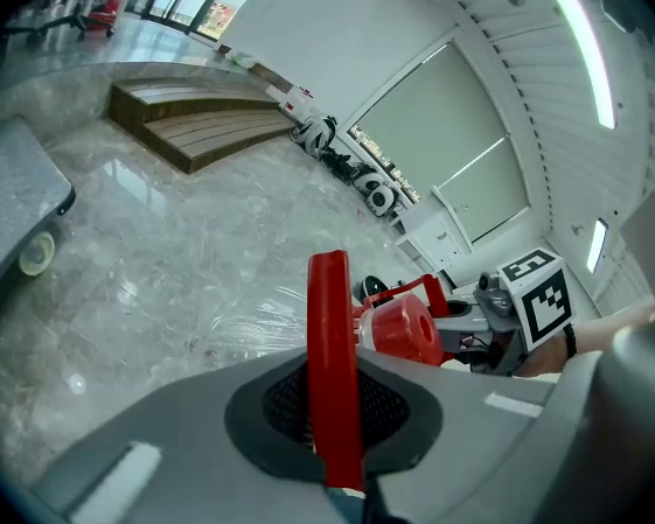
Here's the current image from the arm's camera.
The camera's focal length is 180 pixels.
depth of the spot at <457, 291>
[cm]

355.2 centimetres.

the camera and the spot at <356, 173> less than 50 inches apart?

No.

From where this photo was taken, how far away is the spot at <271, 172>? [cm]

Close to 109.4 centimetres.

